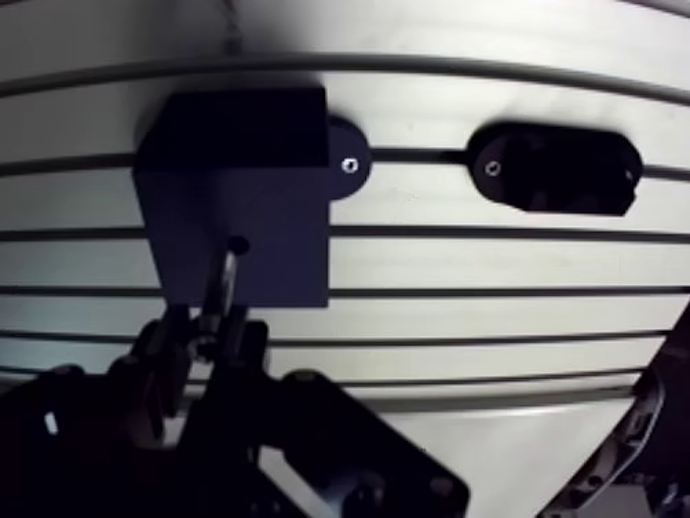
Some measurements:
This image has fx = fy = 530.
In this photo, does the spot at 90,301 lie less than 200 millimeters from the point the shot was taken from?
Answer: No.
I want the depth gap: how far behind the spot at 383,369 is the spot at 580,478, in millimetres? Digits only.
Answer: 142
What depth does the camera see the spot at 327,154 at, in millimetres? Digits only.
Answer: 195
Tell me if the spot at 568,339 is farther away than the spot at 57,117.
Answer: Yes.
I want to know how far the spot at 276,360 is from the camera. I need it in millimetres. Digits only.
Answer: 374
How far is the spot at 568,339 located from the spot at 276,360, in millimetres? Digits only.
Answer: 222
